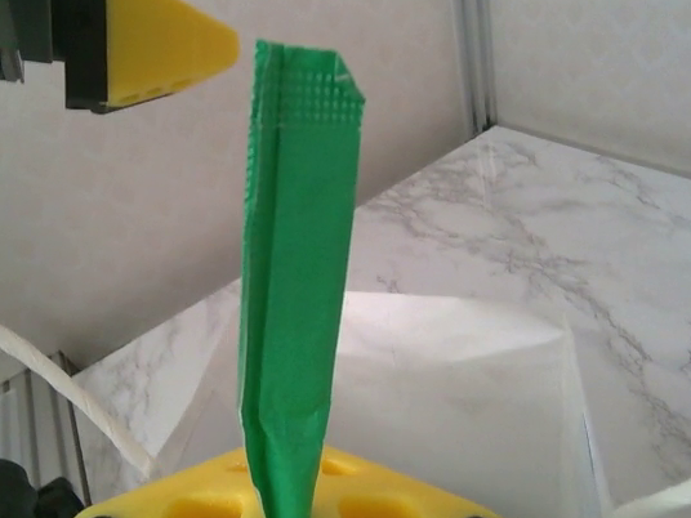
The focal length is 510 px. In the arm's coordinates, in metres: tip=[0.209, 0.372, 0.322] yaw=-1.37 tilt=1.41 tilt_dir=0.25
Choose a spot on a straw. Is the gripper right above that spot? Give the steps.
Straw: pixel (295, 318)
Where the gripper would land: below the image
Gap right in the image ~ 0.014 m
Gap up in the image ~ -0.011 m, after correcting for the viewing angle (in raw pixels, the point is above the landing spot)
Image right, in the arm's axes = (cos(yaw), sin(yaw)) = (cos(-1.37), sin(-1.37)) = (0.199, -0.980)
Image up, in the arm's axes = (-sin(yaw), cos(yaw)) = (0.980, 0.199)
Move = gap right * image right + gap up * image up = 0.014 * (0.199, -0.980) + (-0.011) * (0.980, 0.199) = (-0.008, -0.016) m
New position = tip + move = (0.209, 0.372) + (-0.008, -0.016) = (0.201, 0.356) m
Length of the move = sqrt((-0.008)**2 + (-0.016)**2) = 0.018 m
Lined up (within 0.02 m)? 0.018 < 0.02, so yes
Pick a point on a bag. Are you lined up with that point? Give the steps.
Bag: pixel (469, 396)
Where the gripper would land: below the image
Gap right in the image ~ 0.043 m
Gap up in the image ~ 0.067 m
Image right, in the arm's axes = (cos(yaw), sin(yaw)) = (cos(-1.37), sin(-1.37)) = (0.199, -0.980)
Image up, in the arm's axes = (-sin(yaw), cos(yaw)) = (0.980, 0.199)
Move = gap right * image right + gap up * image up = 0.043 * (0.199, -0.980) + 0.067 * (0.980, 0.199) = (0.074, -0.029) m
New position = tip + move = (0.209, 0.372) + (0.074, -0.029) = (0.283, 0.343) m
Length of the move = sqrt(0.074**2 + (-0.029)**2) = 0.079 m
Lined up (within 0.02 m)? 0.079 >= 0.02, so no
